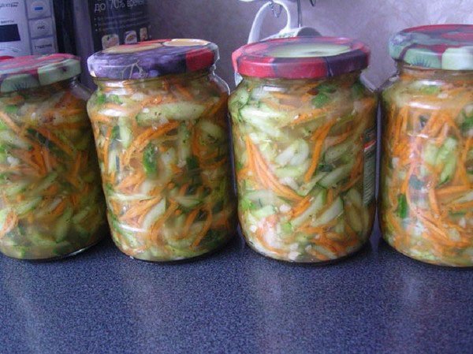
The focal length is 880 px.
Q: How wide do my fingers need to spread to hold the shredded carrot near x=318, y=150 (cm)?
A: Approximately 0.5 cm
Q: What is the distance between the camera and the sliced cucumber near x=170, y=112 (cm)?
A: Approximately 57.3 cm
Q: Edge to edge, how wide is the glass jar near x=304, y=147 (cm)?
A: Approximately 9.1 cm
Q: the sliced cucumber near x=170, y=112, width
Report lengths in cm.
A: Approximately 1.0 cm
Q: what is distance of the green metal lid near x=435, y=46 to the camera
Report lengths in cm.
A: Approximately 52.9 cm
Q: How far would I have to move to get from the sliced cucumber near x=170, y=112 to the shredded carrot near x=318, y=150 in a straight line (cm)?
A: Approximately 10.0 cm
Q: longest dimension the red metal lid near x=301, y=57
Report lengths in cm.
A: Approximately 8.5 cm
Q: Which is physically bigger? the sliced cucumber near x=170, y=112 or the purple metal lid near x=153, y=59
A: The purple metal lid
